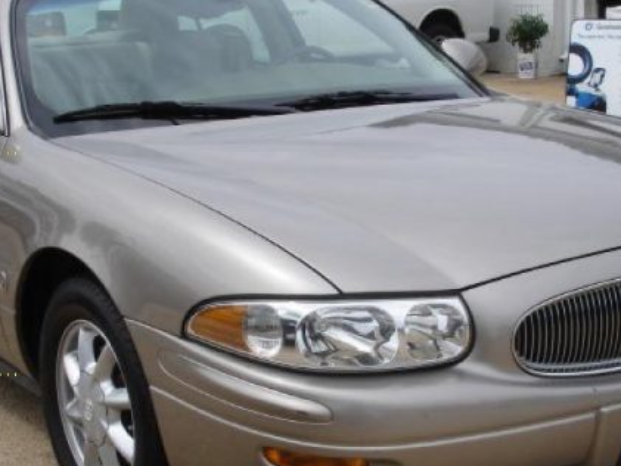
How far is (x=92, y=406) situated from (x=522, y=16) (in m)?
14.7

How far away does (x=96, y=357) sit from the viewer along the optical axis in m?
3.61

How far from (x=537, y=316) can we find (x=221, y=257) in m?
0.74

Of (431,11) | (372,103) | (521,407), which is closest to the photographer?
(521,407)

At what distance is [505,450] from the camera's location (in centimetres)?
292

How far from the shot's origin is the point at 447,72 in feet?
15.7

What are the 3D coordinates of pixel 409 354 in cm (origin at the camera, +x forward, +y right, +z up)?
(292, 22, -27)

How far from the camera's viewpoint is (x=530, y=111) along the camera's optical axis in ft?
14.5

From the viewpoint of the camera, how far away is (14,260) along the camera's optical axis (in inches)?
151

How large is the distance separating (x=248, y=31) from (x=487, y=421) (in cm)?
201

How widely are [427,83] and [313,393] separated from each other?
1.98 m

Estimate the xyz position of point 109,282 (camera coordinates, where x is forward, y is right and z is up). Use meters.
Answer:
(3.35, -0.51, -0.13)

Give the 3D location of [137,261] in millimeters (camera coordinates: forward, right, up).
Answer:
(3273, -428, -71)

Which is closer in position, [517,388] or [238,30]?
[517,388]

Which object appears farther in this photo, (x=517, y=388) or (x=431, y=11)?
(x=431, y=11)

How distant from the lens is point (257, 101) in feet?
13.8

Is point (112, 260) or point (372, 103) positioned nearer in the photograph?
point (112, 260)

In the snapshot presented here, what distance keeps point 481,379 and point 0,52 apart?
2.06 m

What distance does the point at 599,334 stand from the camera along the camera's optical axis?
311 centimetres

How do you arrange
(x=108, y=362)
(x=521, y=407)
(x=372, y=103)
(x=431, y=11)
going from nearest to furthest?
(x=521, y=407), (x=108, y=362), (x=372, y=103), (x=431, y=11)

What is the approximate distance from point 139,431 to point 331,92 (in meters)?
1.51

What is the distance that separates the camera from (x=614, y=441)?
10.0 ft

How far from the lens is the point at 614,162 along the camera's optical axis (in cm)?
372
